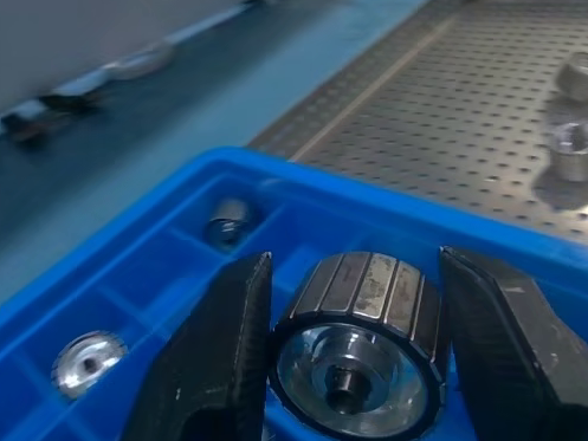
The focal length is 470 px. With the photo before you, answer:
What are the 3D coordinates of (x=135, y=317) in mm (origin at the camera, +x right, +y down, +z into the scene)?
(-88, 54, 260)

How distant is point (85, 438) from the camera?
0.673 ft

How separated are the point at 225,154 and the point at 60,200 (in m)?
0.23

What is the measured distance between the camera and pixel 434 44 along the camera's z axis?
504 mm

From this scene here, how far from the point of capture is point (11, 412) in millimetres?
235

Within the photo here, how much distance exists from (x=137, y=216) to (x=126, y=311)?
0.181 ft

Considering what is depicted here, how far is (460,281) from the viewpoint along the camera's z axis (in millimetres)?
88

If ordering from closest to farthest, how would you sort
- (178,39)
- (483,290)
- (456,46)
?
(483,290)
(456,46)
(178,39)

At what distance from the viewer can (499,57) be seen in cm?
44.7

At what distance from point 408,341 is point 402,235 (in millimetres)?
160

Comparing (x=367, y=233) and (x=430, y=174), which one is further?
(x=430, y=174)

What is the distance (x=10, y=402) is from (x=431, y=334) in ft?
0.77

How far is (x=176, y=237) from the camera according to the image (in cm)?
29.1

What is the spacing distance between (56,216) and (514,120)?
1.341 feet

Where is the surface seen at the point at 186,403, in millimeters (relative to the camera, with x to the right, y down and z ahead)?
(-14, 24, 62)

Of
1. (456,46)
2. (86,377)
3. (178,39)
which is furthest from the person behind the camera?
(178,39)

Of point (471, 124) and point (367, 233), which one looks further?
point (471, 124)

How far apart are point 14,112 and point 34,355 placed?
47.4 centimetres

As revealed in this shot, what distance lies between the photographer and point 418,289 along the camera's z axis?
9.5cm

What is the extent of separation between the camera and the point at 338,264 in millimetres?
100

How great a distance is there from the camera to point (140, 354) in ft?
0.76

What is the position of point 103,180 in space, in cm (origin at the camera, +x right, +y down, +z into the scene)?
(-18.9, -4.0, 46.5)

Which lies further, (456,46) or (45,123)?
(45,123)
